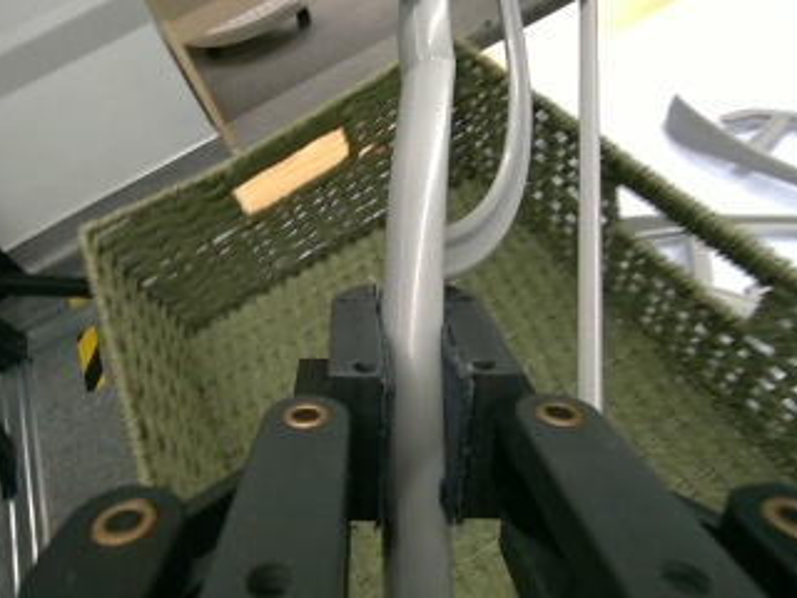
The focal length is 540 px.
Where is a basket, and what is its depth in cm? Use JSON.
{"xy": [740, 404], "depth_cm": 26.2}
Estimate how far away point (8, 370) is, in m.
1.272
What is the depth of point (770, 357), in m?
0.226
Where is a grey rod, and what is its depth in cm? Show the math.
Position in the image: (417, 554)
Edge pixels: (382, 298), (442, 299)
Span in the image = sqrt((442 - 382)^2 + (299 - 298)^2) = 60 px
True span ≈ 1.0 cm
Distance from the camera = focal length * true span / span in the image = 540 * 1.0 / 60 = 9.0 cm
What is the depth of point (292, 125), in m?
0.325
